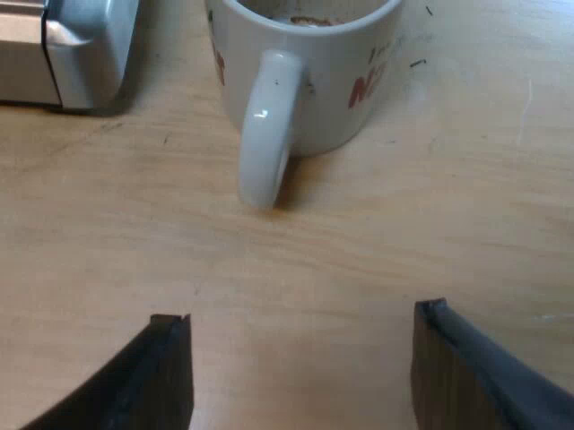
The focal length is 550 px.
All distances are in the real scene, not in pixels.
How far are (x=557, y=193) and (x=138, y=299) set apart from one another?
0.214 meters

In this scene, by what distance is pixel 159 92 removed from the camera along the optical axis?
0.944 ft

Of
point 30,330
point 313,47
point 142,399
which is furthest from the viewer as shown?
point 30,330

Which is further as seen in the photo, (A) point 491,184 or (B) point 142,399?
(A) point 491,184

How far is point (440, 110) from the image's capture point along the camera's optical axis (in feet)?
0.963

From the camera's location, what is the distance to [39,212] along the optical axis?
0.864ft

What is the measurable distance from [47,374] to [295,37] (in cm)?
17.7

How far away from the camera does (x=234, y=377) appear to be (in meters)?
0.245

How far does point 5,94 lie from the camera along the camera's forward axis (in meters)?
0.265

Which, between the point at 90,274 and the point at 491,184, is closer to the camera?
the point at 90,274

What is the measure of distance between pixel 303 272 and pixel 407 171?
76mm

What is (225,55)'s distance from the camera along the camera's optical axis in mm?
224

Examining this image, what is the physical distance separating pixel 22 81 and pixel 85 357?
13.0cm

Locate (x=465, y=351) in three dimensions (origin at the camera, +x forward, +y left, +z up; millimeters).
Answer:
(92, -28, -21)

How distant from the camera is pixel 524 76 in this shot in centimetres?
30.3

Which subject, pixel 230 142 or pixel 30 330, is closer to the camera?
pixel 30 330

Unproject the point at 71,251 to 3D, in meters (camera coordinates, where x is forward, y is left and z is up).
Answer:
(0.258, 0.105, -0.012)

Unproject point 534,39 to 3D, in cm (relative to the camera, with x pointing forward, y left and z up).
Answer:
(31.2, -13.5, 10.5)

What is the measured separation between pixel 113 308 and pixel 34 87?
0.359 ft

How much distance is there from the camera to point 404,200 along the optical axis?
0.905 feet

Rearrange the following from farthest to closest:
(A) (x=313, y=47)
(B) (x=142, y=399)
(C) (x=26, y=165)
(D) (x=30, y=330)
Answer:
1. (C) (x=26, y=165)
2. (D) (x=30, y=330)
3. (A) (x=313, y=47)
4. (B) (x=142, y=399)

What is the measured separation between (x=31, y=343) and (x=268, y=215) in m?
0.121

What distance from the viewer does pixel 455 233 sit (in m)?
0.272
